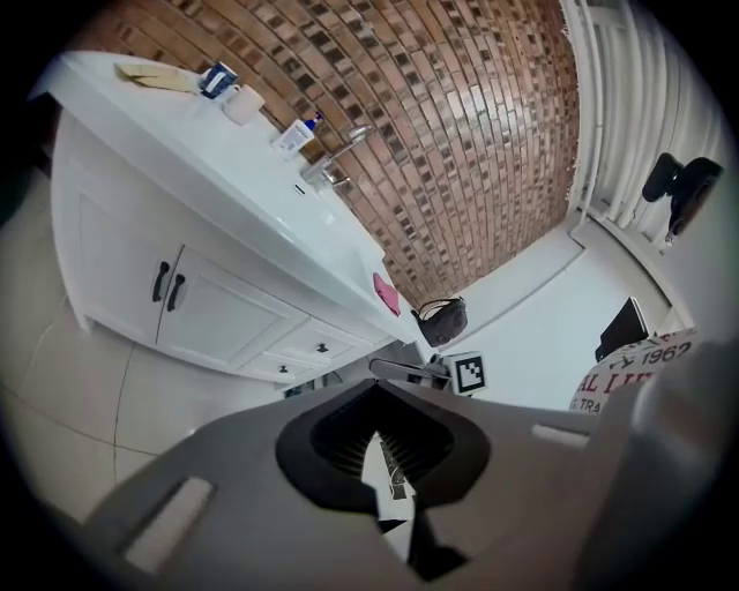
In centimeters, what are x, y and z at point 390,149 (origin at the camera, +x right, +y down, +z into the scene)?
(7.1, -56.2, 55.6)

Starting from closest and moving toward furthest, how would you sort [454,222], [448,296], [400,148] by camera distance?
1. [400,148]
2. [454,222]
3. [448,296]

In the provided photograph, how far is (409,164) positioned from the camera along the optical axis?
0.614 meters

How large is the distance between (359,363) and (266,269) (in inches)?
34.92

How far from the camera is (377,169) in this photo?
605mm

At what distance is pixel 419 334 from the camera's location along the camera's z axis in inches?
38.65

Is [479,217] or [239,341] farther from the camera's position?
[479,217]

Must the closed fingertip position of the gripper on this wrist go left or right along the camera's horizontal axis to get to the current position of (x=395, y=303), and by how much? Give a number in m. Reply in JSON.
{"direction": "right", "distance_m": 0.077}

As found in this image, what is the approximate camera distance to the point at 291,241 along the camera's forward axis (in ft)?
0.739

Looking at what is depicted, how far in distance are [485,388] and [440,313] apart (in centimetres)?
84.5

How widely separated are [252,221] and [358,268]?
1.436ft

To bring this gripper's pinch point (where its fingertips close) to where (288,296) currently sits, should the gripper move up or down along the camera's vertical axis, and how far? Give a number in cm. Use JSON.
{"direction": "up", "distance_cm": 5.0}

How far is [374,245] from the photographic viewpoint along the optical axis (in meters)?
0.843

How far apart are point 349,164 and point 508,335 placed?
1508mm

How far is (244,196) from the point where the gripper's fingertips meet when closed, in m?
0.250

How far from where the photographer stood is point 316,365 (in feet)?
2.084

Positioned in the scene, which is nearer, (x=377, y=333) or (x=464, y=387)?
(x=464, y=387)

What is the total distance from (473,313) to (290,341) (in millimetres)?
1409

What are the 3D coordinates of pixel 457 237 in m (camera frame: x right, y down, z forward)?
(0.533, -0.360, 0.995)

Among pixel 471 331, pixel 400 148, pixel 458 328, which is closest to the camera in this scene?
pixel 400 148

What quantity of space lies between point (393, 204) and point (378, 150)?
246 mm

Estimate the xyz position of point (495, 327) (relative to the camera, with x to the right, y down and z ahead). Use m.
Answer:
(0.984, 0.261, 1.206)

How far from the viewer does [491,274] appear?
140.6 cm

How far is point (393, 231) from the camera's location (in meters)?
0.851

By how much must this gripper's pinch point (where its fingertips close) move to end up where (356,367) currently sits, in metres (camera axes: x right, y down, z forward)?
(-0.107, 0.399, 0.914)

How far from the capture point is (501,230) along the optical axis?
1043mm
